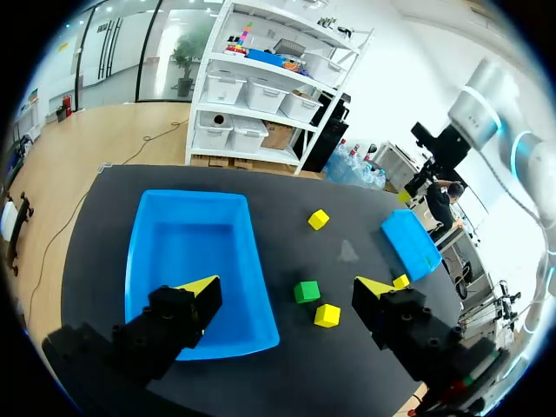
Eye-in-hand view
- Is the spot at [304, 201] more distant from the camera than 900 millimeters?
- nope
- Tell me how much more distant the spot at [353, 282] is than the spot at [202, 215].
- That's about 66 millimeters.
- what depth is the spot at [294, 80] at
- About 1526 millimeters.
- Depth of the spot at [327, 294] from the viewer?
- Looks like 310 millimeters.
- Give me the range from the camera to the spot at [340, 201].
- Maybe 536 millimeters.
